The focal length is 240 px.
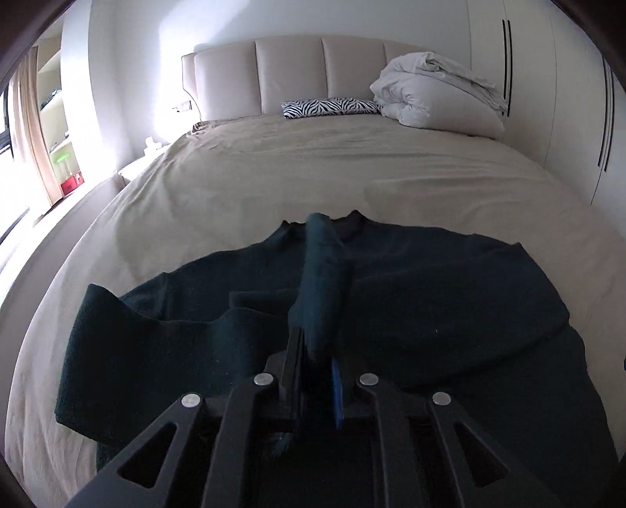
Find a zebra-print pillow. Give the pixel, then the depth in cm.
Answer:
(333, 108), 112.1 cm

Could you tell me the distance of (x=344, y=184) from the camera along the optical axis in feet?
1.28

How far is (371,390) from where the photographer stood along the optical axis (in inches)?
2.76

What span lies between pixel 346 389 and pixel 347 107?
142.8 cm

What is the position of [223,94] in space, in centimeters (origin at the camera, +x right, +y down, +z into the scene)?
(-58.9, -115.9, 120.9)

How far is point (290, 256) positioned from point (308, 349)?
16.4 centimetres

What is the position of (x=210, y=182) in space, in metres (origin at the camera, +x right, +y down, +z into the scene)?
(-0.213, -0.182, 0.450)

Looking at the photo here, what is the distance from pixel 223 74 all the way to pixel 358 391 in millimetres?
1783

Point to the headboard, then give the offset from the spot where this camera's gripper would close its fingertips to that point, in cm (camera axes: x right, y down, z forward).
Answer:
[289, 74], offset (-14.6, -129.3, 104.7)

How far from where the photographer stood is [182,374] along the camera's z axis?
0.15 metres

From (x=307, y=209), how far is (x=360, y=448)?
0.955 ft

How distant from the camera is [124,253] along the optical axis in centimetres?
28.1

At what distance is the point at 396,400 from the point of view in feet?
0.21

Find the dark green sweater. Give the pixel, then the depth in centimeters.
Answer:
(411, 297), 20.0 centimeters

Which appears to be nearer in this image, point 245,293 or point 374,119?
point 245,293

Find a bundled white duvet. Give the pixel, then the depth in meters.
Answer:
[434,90], 0.701 meters

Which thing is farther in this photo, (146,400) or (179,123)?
(179,123)

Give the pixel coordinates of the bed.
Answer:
[352, 168]

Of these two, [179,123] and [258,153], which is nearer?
[258,153]

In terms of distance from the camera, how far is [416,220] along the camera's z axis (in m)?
0.30

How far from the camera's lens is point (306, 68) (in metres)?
1.16

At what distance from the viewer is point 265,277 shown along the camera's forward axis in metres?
0.23
